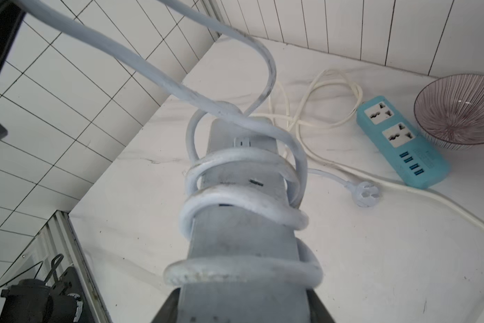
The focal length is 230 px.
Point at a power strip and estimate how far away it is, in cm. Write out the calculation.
Position in the image: (422, 167)
Opposite edges: (363, 103), (435, 183)
Apparent size = sqrt((435 - 363)^2 + (183 - 103)^2) = 108 px
Physical size ≈ 16.1 cm
Distance from the camera = focal length * physical size / apparent size = 230 * 16.1 / 108 = 34.3 cm
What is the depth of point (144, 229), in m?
0.52
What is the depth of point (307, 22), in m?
0.53
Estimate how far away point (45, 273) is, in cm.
57.4
